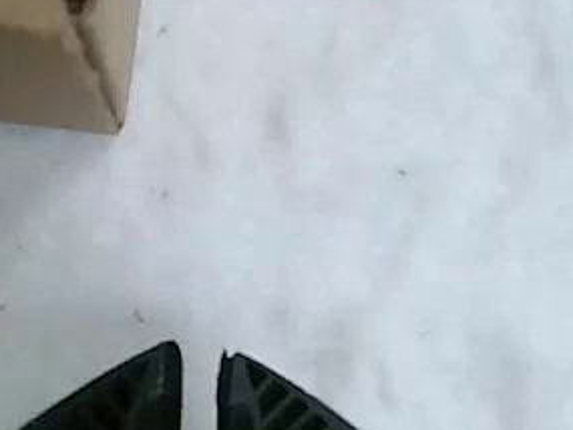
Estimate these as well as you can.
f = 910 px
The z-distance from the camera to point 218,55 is 17 centimetres.
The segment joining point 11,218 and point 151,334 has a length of 3 centimetres.
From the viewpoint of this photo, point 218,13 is 17 centimetres away.
